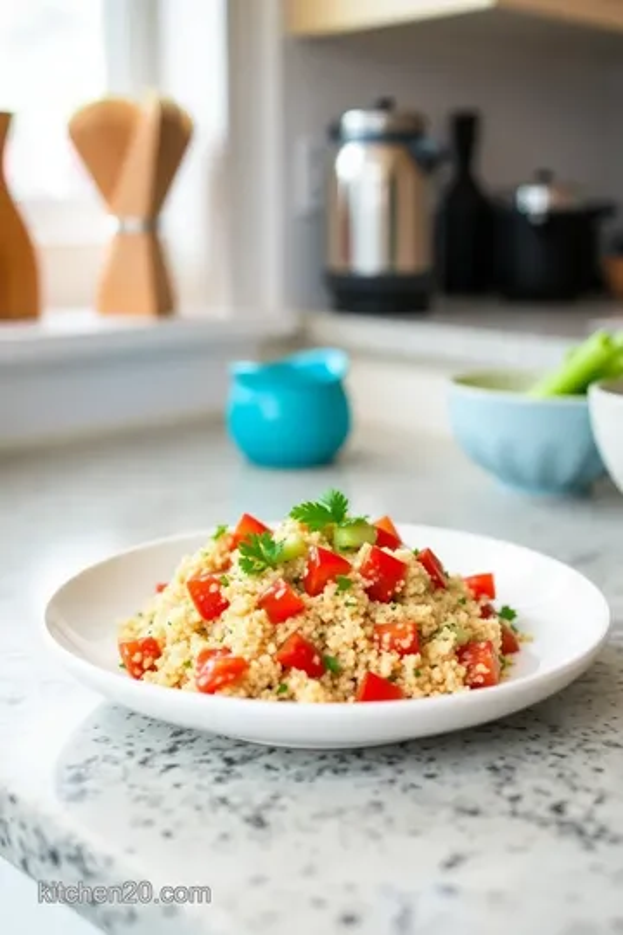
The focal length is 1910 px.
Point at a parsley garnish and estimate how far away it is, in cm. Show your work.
Pixel: (322, 511)
Edge pixels: (293, 518), (346, 504)
Span in the image = √((346 − 293)² + (518 − 504)²) = 55 px
True span ≈ 2.9 cm
Depth = focal length × true span ÷ span in the image = 1910 × 2.9 ÷ 55 = 100.7 cm
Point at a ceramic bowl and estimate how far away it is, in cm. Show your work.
Pixel: (525, 433)
Edge pixels: (450, 390), (599, 477)
Span in the image = √((599 − 450)² + (477 − 390)²) = 173 px
True span ≈ 11.8 cm
Depth = focal length × true span ÷ span in the image = 1910 × 11.8 ÷ 173 = 130.3 cm
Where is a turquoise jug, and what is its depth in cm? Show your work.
Pixel: (289, 409)
Edge pixels: (231, 435), (343, 385)
Span in the image = √((343 − 231)² + (435 − 385)²) = 123 px
True span ≈ 9.3 cm
Depth = focal length × true span ÷ span in the image = 1910 × 9.3 ÷ 123 = 144.4 cm
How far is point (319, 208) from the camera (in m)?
1.799
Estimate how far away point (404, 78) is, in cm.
188.0
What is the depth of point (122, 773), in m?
0.922
